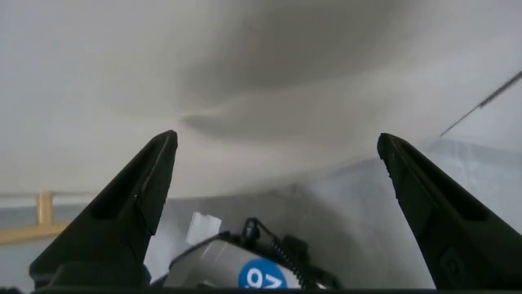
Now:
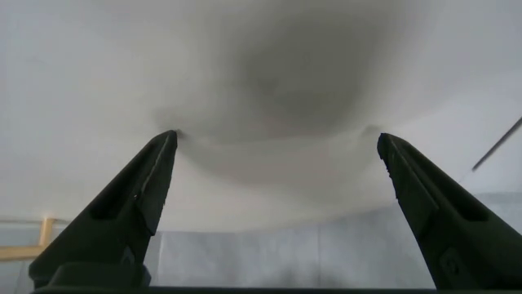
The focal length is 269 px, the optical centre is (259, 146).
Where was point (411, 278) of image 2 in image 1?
[374, 198]
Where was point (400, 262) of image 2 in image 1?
[369, 184]
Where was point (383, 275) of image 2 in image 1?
[351, 191]
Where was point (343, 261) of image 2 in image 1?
[320, 172]
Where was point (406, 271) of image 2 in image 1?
[372, 192]
